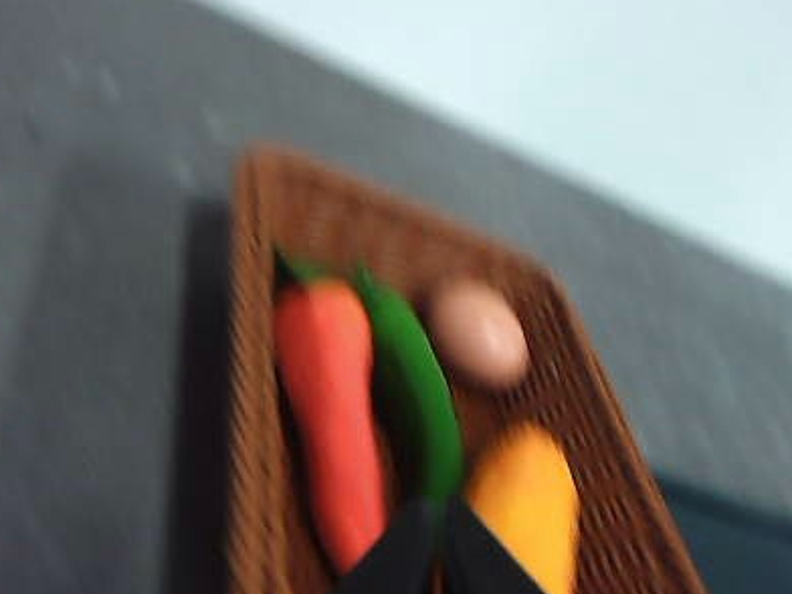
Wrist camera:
**Looking at this image, which object is closer to the gripper's fingertips: the red pepper at pixel <332, 425> or the basket at pixel <263, 425>?**
the basket

**Relative to the basket at pixel <263, 425>, is the corn at pixel <524, 510> on the left or the right in the image?**
right

